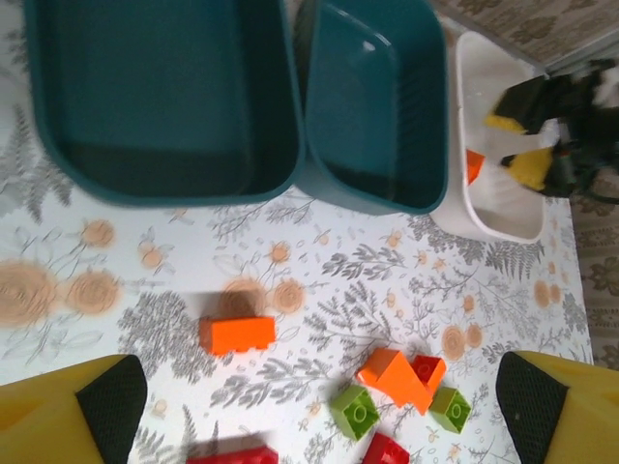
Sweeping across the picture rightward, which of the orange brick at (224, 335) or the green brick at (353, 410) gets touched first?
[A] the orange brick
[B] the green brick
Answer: [A] the orange brick
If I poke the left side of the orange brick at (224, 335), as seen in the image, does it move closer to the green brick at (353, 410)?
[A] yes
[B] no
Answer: [A] yes
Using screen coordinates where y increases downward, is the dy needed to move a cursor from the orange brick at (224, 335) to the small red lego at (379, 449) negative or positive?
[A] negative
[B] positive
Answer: [B] positive
